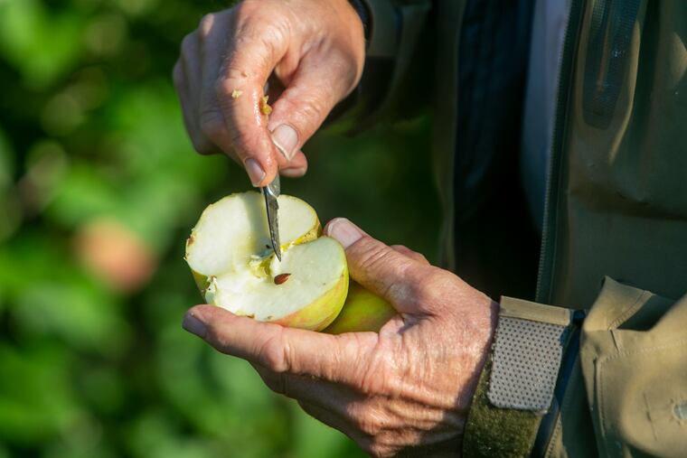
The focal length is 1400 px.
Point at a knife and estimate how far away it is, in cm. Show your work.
Pixel: (273, 213)
Endpoints: (277, 173), (279, 260)
Span in the image = sqrt((279 - 277)**2 + (260 - 173)**2) = 87 px
True span ~ 3.9 cm
Distance = focal length * true span / span in the image = 1400 * 3.9 / 87 = 62.8 cm
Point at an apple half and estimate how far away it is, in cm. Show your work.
Pixel: (258, 267)
Endpoints: (192, 229), (344, 298)
Span in the image = sqrt((344 - 192)**2 + (298 - 229)**2) = 167 px
True span ~ 7.4 cm
Distance = focal length * true span / span in the image = 1400 * 7.4 / 167 = 62.0 cm
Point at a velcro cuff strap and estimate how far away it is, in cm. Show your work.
Pixel: (527, 355)
Endpoints: (516, 408), (537, 304)
Span in the image = sqrt((537 - 516)**2 + (408 - 304)**2) = 106 px
True span ~ 4.4 cm
Distance = focal length * true span / span in the image = 1400 * 4.4 / 106 = 58.1 cm
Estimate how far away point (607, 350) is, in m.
0.564
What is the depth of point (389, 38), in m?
0.787
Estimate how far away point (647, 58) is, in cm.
60.0
